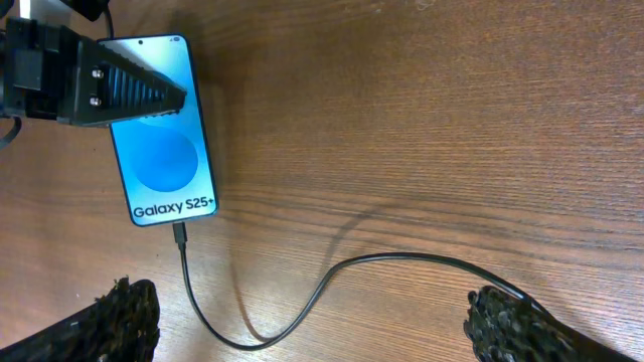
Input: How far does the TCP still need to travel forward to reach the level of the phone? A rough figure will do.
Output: 19 centimeters
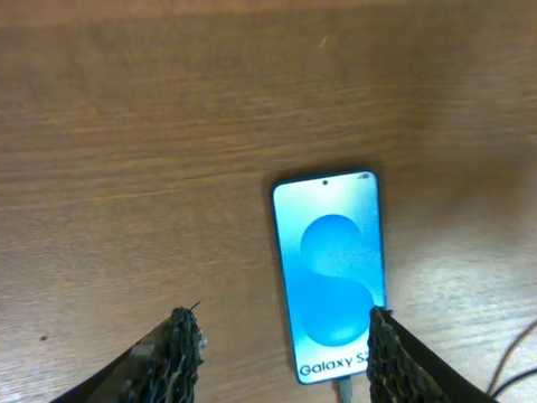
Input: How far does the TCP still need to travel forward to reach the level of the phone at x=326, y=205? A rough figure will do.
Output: 15 centimeters
